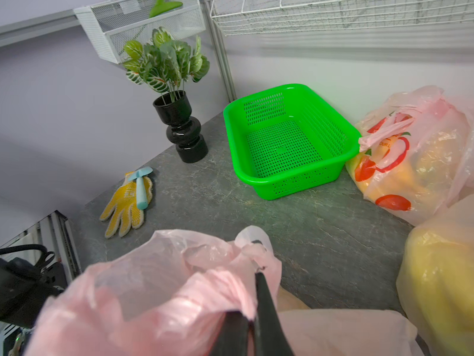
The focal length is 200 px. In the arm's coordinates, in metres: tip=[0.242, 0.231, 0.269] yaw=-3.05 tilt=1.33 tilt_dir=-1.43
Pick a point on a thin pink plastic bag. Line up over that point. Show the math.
Thin pink plastic bag: pixel (427, 134)
Going straight down, the gripper lands at: (249, 286)
Gap right in the picture ≈ 0.266 m
Gap up in the picture ≈ 0.242 m
Picture right, in the arm's axes = (cos(yaw), sin(yaw)) = (cos(-3.05), sin(-3.05)) = (-0.996, -0.091)
Picture up, in the arm's axes = (-sin(yaw), cos(yaw)) = (0.091, -0.996)
Move = gap right × picture right + gap up × picture up = 0.266 × (-0.996, -0.091) + 0.242 × (0.091, -0.996) = (-0.243, -0.265) m
New position = tip + move = (0.242, 0.231) + (-0.243, -0.265) = (-0.001, -0.034) m
Distance to move = √((-0.243)² + (-0.265)²) = 0.360 m
Already lined up (within 0.02 m)? 0.360 ≥ 0.02, so no
